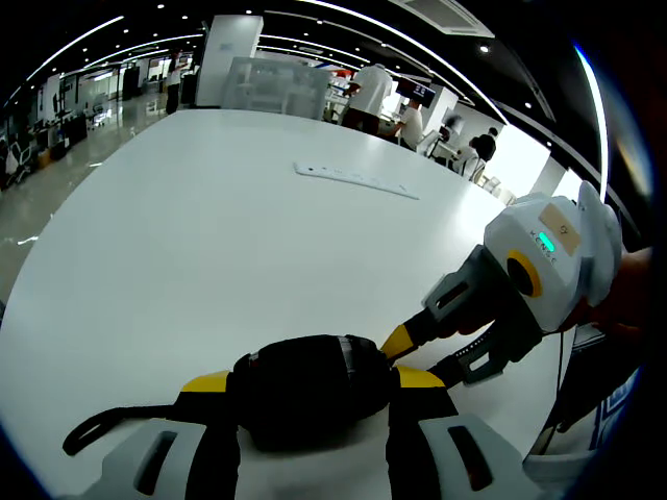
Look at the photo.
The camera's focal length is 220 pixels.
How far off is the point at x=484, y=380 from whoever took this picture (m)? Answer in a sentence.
Relative to the camera, the point at x=484, y=380 sits at a depth of 0.108 meters.

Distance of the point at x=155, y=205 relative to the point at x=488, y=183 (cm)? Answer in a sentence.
The distance from the point at x=488, y=183 to the point at x=155, y=205 is 532.2 centimeters.

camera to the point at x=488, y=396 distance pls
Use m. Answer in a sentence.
The range from the camera to the point at x=488, y=396 is 0.167 meters.

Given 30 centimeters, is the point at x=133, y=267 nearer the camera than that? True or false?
true

